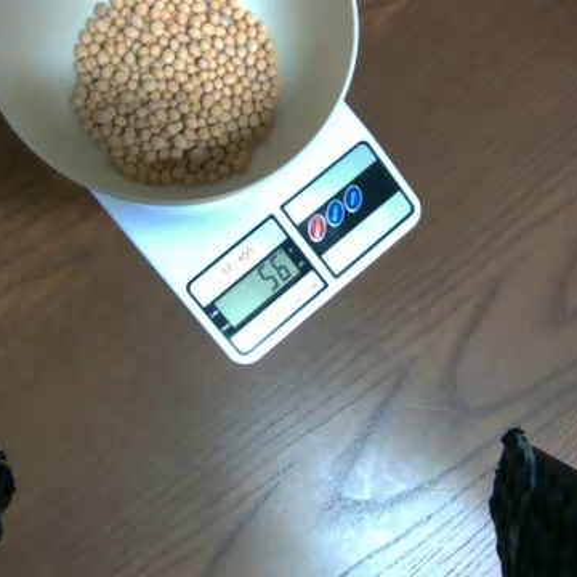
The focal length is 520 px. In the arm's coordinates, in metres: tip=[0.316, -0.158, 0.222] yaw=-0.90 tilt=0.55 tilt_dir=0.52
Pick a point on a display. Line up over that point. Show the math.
Display: pixel (274, 273)
Spot straight below the gripper: (221, 375)
Error right in the image ≈ 0.031 m
Error up in the image ≈ 0.062 m
Image right, in the arm's axes = (cos(yaw), sin(yaw)) = (cos(-0.90), sin(-0.90)) = (0.622, -0.783)
Image up, in the arm's axes = (-sin(yaw), cos(yaw)) = (0.783, 0.622)
Move = error right × image right + error up × image up = 0.031 × (0.622, -0.783) + 0.062 × (0.783, 0.622) = (0.068, 0.014) m
New position = tip + move = (0.316, -0.158) + (0.068, 0.014) = (0.384, -0.144) m
Length of the move = √(0.068² + 0.014²) = 0.069 m
Lined up already (within 0.02 m)? 0.069 ≥ 0.02, so no
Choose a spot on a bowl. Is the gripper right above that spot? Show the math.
Bowl: pixel (24, 29)
Spot straight below the gripper: (221, 375)
Error right in the image ≈ -0.099 m
Error up in the image ≈ 0.170 m
Image right, in the arm's axes = (cos(yaw), sin(yaw)) = (cos(-0.90), sin(-0.90)) = (0.622, -0.783)
Image up, in the arm's axes = (-sin(yaw), cos(yaw)) = (0.783, 0.622)
Move = error right × image right + error up × image up = -0.099 × (0.622, -0.783) + 0.170 × (0.783, 0.622) = (0.072, 0.183) m
New position = tip + move = (0.316, -0.158) + (0.072, 0.183) = (0.388, 0.025) m
Length of the move = √(0.072² + 0.183²) = 0.197 m
Lined up (within 0.02 m)? 0.197 ≥ 0.02, so no
